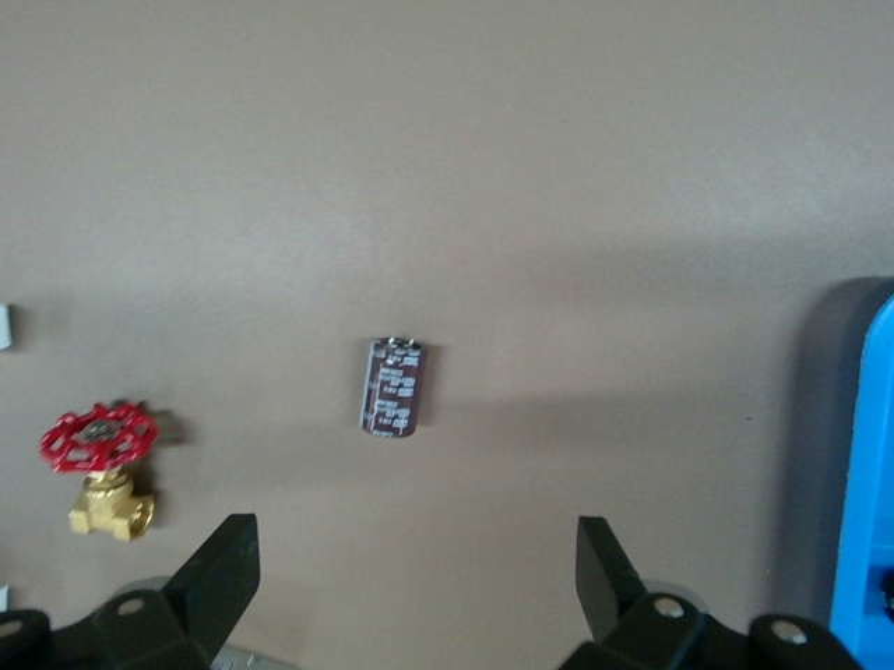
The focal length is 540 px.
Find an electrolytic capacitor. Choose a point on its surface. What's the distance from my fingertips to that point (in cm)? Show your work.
Where the fingertips would meet: pixel (417, 545), depth ≈ 16.4 cm
Electrolytic capacitor: pixel (396, 369), depth ≈ 26.6 cm
Ahead = object depth − fingertip depth = 26.6 − 16.4 = 10.2 cm
Right of the fingertips ≈ -1.7 cm
Down from the fingertips ≈ -4.8 cm
Straight-line distance = √(ahead² + right² + down²) = √(10.2² + (-1.7)² + (-4.8)²) = 11.4 cm
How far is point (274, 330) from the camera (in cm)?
29.7
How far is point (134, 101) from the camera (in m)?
0.283
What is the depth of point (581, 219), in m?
0.279
